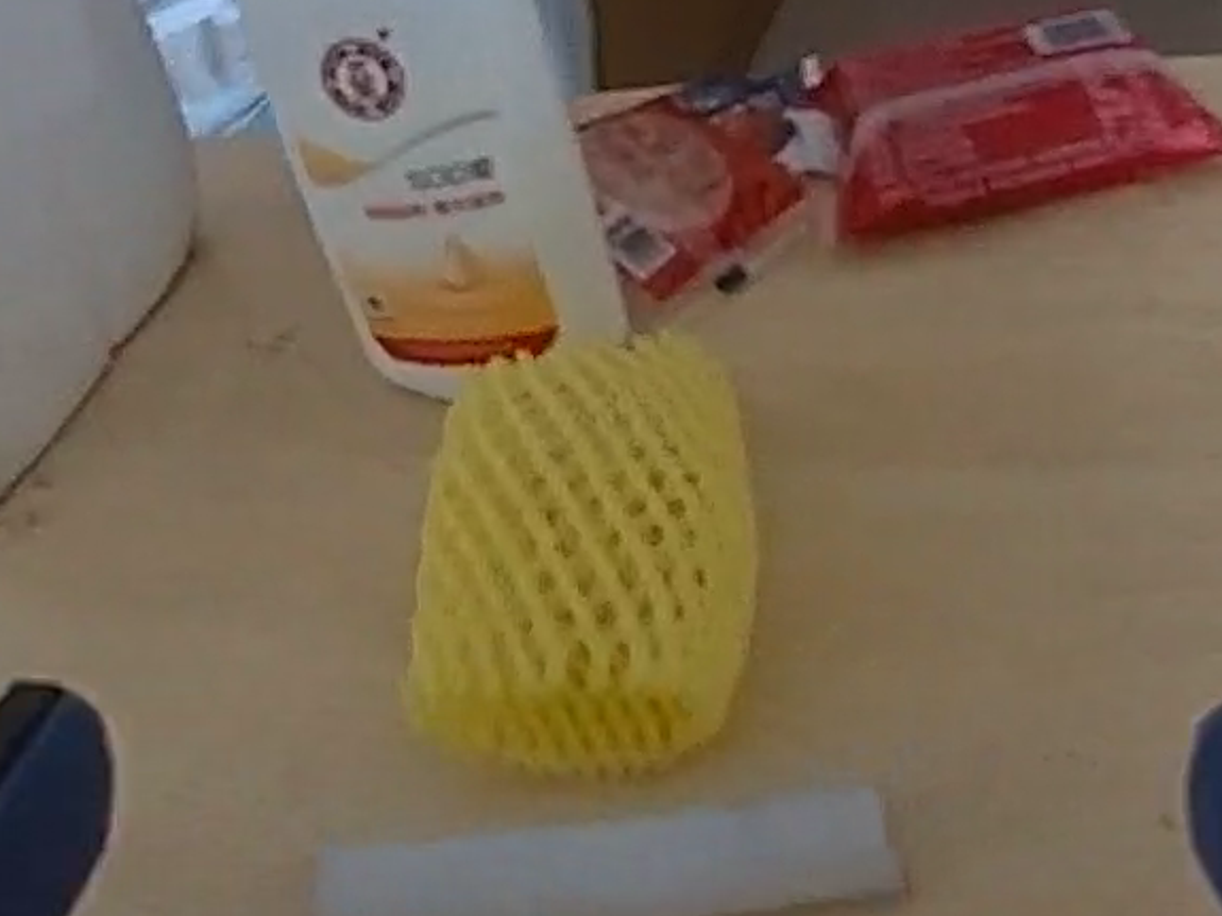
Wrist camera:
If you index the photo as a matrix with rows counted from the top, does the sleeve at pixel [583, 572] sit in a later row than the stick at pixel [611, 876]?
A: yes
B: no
B
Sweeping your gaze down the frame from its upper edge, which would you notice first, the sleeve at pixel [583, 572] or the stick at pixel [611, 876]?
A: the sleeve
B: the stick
A
